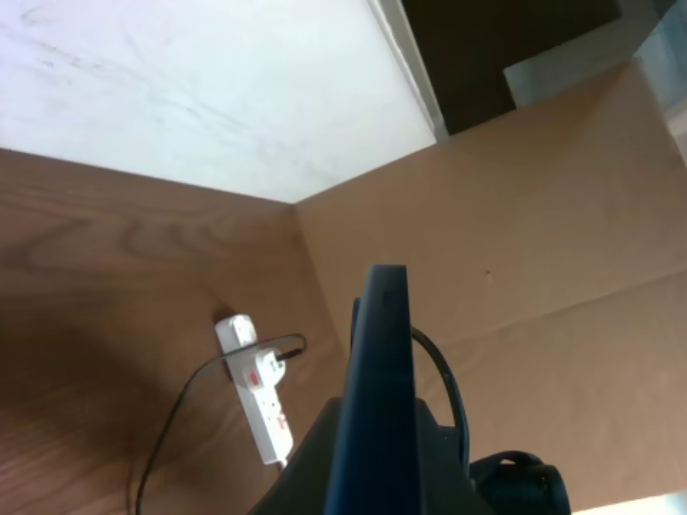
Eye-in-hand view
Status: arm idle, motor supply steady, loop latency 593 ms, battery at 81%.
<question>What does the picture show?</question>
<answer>A tilted wrist-camera view shows a white power strip with a black cable plugged in, lying on a brown wood-grain surface beside a plain brown panel, with a dark gripper part in front.</answer>
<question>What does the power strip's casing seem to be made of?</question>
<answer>It seems to be made of white plastic.</answer>
<question>Please report the distance between the lens and the cardboard wall at (548, 228). Measure in cm. A rough figure will do.</question>
<answer>89 centimetres</answer>
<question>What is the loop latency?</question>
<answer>593 ms</answer>
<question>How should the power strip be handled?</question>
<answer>Hold it by its white casing, keep clear of the socket openings, and avoid pulling on the cable.</answer>
